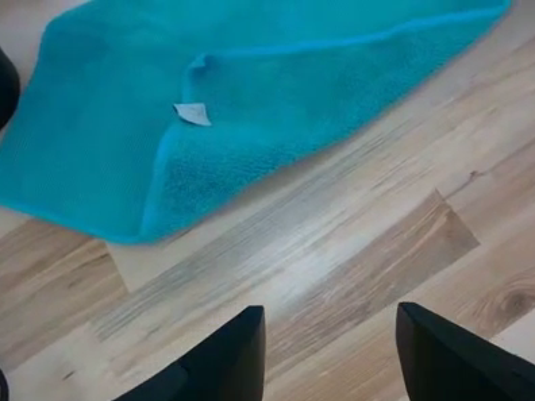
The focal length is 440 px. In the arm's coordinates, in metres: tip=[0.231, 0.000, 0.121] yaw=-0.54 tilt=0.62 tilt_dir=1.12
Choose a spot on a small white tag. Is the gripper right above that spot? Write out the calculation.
Small white tag: at (192, 115)
Where the gripper would land: (324, 347)
Gap right in the picture ~ -0.077 m
Gap up in the picture ~ 0.139 m
Picture right, in the arm's axes = (cos(yaw), sin(yaw)) = (cos(-0.54), sin(-0.54)) = (0.858, -0.514)
Picture up, in the arm's axes = (-sin(yaw), cos(yaw)) = (0.514, 0.858)
Move = gap right * picture right + gap up * picture up = -0.077 * (0.858, -0.514) + 0.139 * (0.514, 0.858) = (0.005, 0.159) m
Target = tip + move = (0.231, 0.000) + (0.005, 0.159) = (0.236, 0.159) m
Distance to move = sqrt(0.005**2 + 0.159**2) = 0.159 m
Lined up (within 0.02 m)? 0.159 >= 0.02, so no
